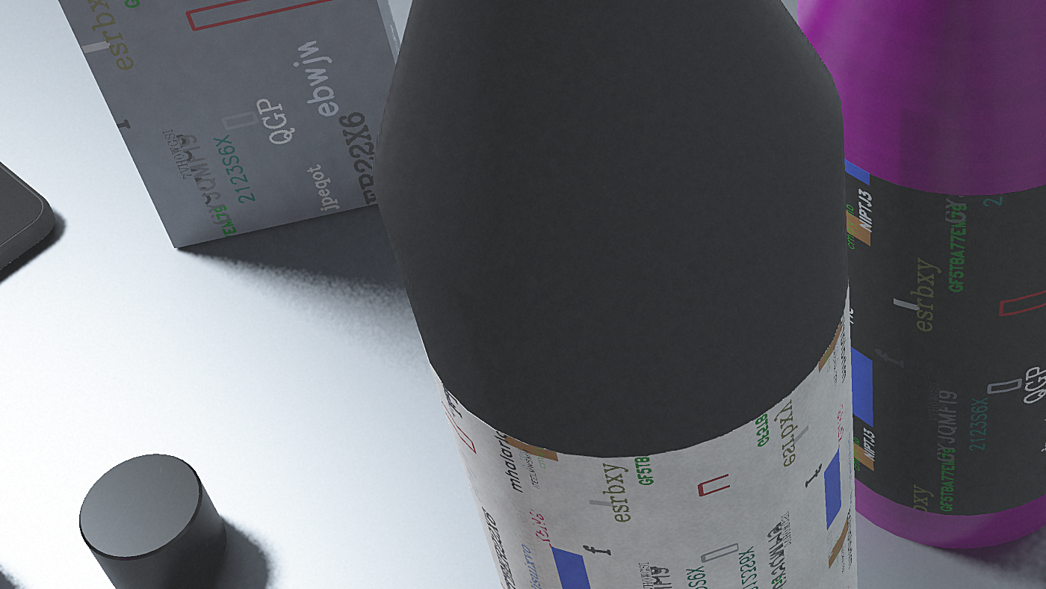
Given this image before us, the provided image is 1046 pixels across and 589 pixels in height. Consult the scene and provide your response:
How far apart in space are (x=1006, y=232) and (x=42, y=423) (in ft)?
0.963

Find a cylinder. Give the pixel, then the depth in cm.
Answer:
(153, 525), 44.0 cm

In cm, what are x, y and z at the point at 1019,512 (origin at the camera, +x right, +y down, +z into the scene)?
(12.1, 5.3, 41.3)

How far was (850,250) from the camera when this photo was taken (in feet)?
1.183

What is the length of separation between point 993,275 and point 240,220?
0.868 feet

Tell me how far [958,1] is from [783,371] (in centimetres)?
8.3

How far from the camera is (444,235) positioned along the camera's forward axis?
25.3 centimetres

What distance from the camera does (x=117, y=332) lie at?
0.520m

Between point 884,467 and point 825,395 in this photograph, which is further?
point 884,467

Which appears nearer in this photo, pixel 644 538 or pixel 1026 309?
pixel 644 538

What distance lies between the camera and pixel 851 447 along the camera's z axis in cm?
32.1

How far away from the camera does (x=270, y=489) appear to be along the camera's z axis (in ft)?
1.544

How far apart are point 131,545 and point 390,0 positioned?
245 mm

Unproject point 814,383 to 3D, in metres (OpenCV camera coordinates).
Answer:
(0.049, 0.015, 0.282)

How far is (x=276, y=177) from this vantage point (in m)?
0.523

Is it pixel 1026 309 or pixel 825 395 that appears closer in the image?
pixel 825 395

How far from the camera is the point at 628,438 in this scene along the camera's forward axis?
27.0 centimetres

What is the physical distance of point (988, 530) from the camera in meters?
0.417
